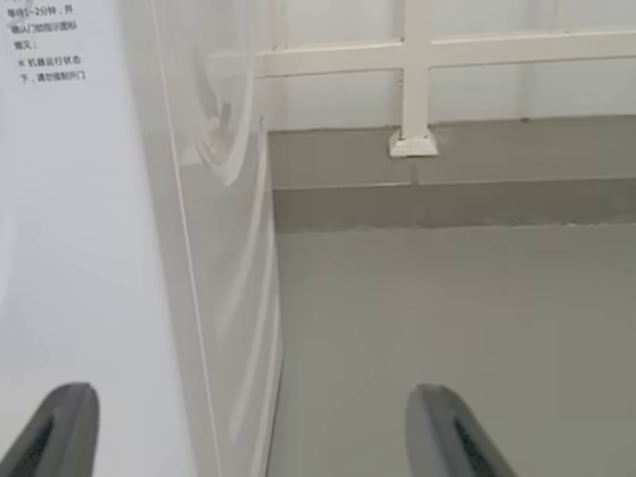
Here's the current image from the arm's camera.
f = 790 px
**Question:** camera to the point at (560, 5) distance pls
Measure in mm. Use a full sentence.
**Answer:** From the lens, the point at (560, 5) is about 1159 mm away.

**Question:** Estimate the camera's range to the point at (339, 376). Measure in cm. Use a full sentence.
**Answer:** The point at (339, 376) is at a depth of 86.0 cm.

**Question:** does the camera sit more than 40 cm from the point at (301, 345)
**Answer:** Yes

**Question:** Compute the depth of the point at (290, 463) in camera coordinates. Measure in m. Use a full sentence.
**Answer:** From where the picture was taken, the point at (290, 463) is about 0.744 m away.

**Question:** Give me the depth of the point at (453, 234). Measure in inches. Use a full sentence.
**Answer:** Seen from the camera, the point at (453, 234) lies at a depth of 44.9 in.

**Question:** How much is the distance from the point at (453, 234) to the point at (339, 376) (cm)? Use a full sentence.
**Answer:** The direct distance between the point at (453, 234) and the point at (339, 376) works out to 36.1 cm.

